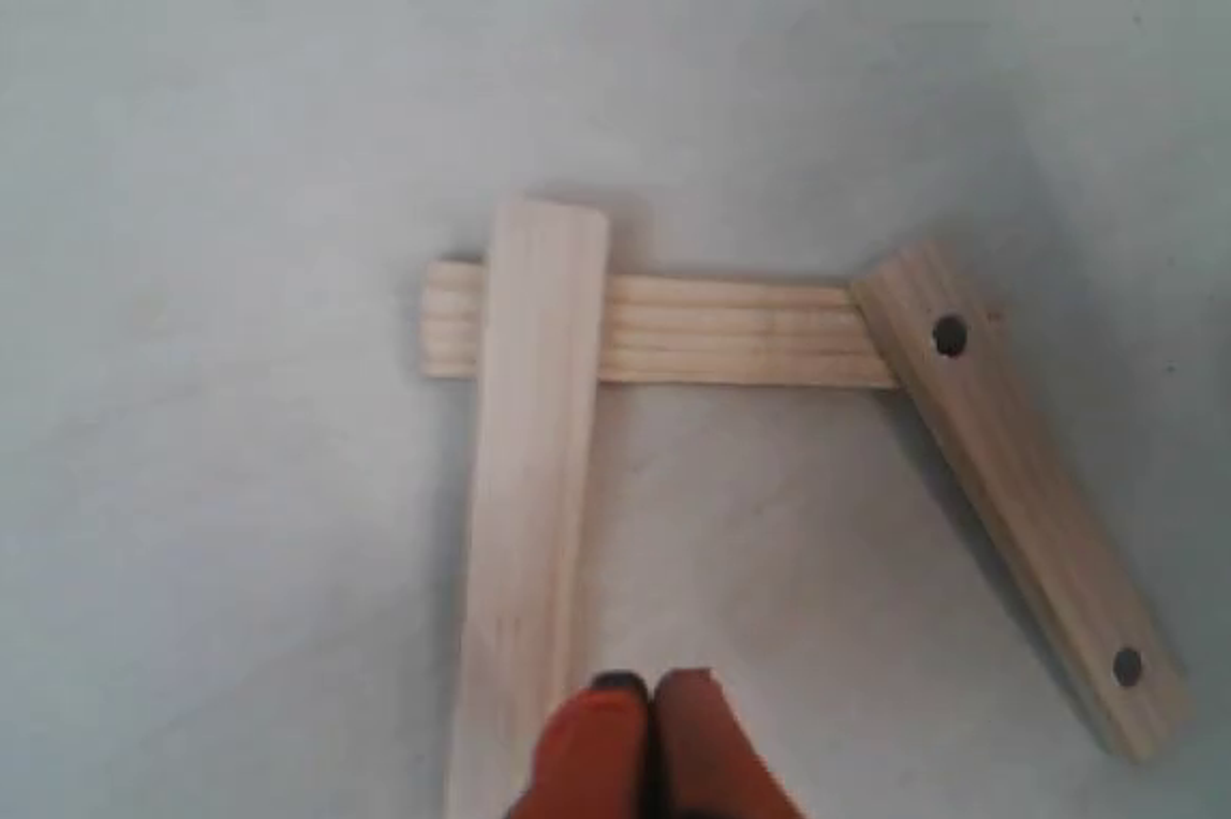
How far into the scene is the wooden stick at (944,352), counting from the camera in cm? Round it. 19 centimetres.
What's the end-to-end length of the wooden stick at (944,352) in cm? Round it. 11 centimetres.
